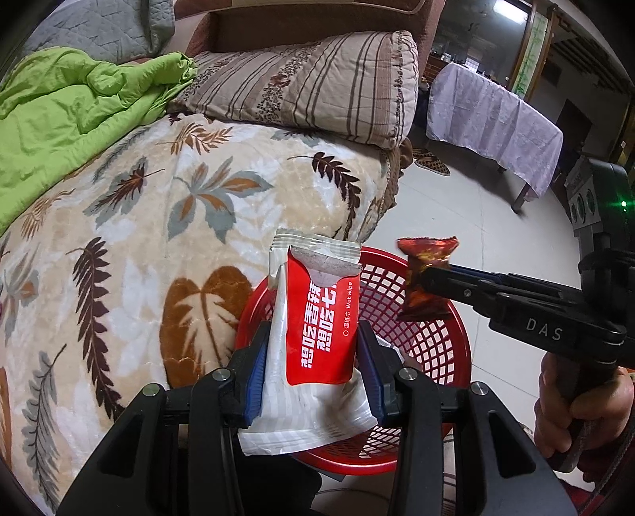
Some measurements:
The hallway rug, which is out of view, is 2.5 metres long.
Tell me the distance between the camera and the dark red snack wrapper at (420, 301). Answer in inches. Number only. 6.4
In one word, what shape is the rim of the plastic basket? Round
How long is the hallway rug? The hallway rug is 2.5 metres long.
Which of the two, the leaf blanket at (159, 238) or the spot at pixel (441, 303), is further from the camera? leaf blanket at (159, 238)
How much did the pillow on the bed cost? Can't tell from the photo
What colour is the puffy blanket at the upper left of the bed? Bright green
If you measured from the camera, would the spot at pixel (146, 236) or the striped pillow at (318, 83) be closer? spot at pixel (146, 236)
